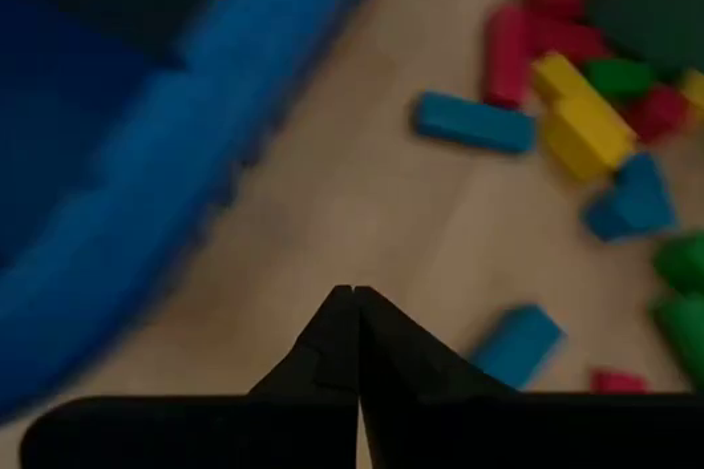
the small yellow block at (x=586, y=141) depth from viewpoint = 12.2 inches
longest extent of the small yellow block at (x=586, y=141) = 2.4 inches
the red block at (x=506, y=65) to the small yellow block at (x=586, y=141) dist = 3.2 inches
